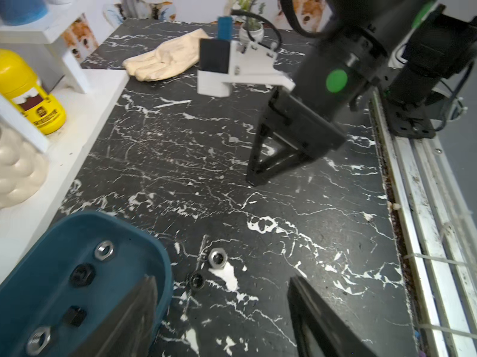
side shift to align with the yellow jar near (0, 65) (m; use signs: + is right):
-0.326
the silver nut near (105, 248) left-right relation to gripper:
left
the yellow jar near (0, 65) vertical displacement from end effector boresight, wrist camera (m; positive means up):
0.088
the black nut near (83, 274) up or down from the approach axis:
down
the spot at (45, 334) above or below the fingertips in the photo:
below
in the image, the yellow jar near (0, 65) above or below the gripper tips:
above
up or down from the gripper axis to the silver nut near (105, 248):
down
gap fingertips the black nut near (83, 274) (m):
0.258
